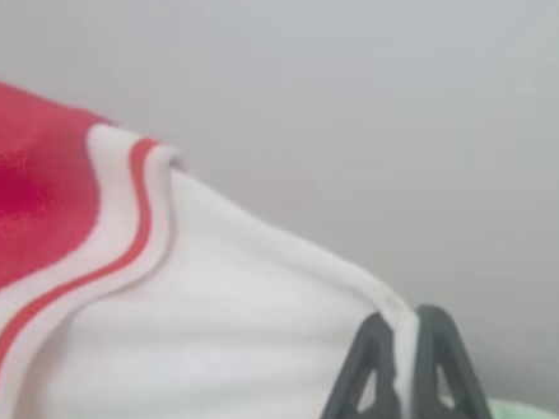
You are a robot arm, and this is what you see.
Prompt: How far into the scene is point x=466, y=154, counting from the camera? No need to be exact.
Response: around 31 centimeters

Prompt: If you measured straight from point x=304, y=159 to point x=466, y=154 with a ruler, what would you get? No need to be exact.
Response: around 8 centimeters

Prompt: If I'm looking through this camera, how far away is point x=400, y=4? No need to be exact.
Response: around 27 centimeters

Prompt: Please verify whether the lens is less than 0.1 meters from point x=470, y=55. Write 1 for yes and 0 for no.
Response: 0

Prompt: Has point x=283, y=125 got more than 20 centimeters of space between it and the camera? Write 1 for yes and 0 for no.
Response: 1

